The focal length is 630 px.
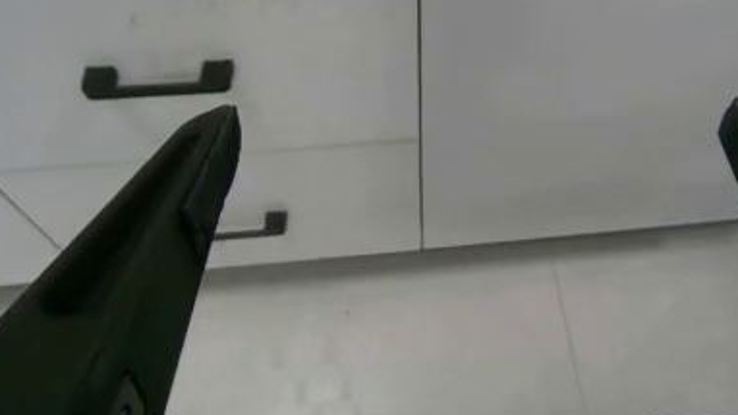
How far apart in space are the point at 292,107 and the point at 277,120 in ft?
0.068

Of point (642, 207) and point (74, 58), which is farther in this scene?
point (642, 207)

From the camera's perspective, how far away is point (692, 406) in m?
0.694

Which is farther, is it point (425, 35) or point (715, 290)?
point (715, 290)

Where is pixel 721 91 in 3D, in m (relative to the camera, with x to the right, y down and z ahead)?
(0.299, -0.098, 0.499)

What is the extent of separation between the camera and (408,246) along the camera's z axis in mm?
692

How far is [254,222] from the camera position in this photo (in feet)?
2.093

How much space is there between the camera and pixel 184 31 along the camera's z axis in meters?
0.429

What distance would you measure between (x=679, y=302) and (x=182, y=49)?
2.101ft

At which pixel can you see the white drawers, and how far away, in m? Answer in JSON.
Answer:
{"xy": [252, 37], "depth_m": 0.434}

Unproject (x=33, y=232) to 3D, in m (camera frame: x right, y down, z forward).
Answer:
(-0.321, 0.022, 0.650)

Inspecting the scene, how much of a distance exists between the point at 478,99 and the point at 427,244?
23.6 cm

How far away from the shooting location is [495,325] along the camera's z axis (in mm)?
761

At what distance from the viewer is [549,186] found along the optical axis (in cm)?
60.6

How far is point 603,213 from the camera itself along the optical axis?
25.89 inches

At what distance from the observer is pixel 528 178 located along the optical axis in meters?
0.593

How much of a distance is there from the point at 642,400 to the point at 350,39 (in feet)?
1.766

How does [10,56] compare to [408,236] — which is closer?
[10,56]
